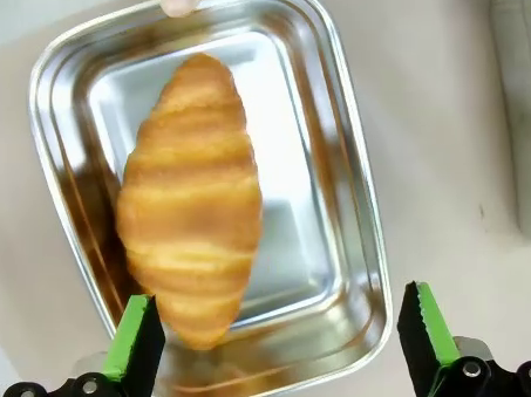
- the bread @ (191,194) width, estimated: 0.065 m
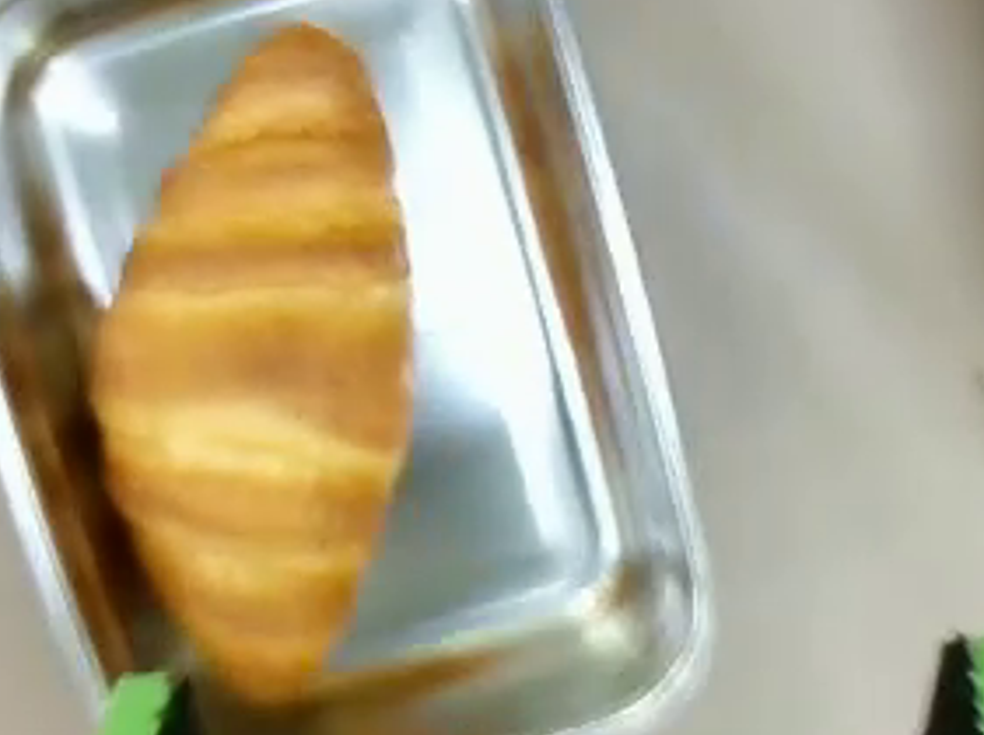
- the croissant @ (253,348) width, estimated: 0.067 m
